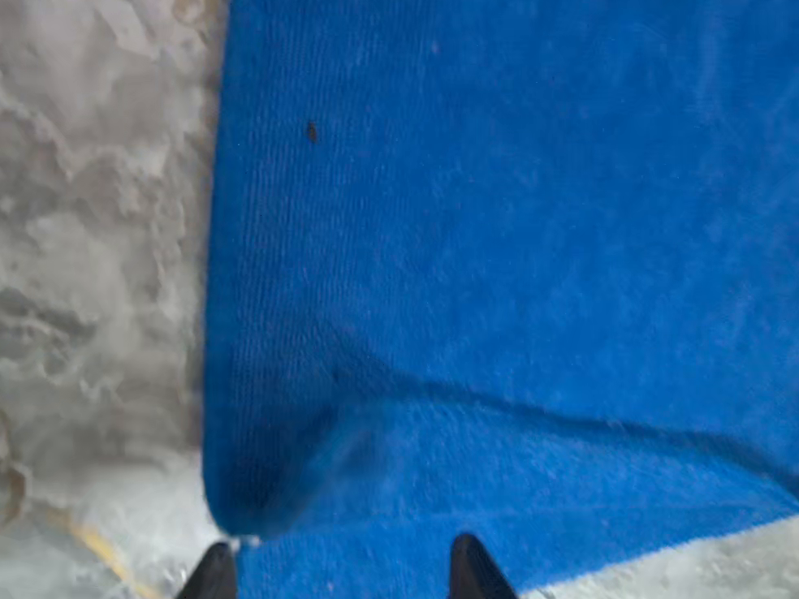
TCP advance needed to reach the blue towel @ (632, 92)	66 mm
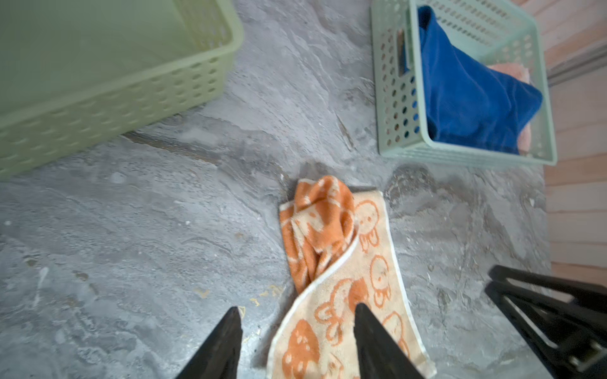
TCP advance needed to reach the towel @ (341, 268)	113 mm
